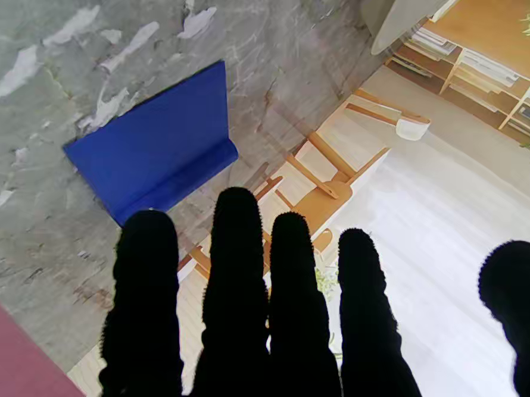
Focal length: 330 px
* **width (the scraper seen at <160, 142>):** 11 centimetres
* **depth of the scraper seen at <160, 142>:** 22 centimetres
